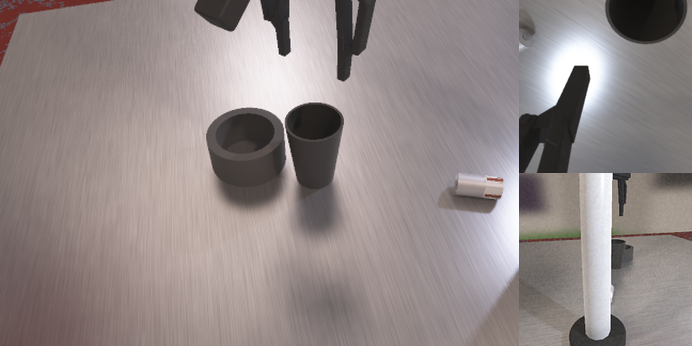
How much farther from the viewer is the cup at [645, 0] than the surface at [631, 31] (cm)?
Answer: 3.6
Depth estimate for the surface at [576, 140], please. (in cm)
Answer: 51.2
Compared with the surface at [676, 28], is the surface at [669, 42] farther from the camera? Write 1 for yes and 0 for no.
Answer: 1
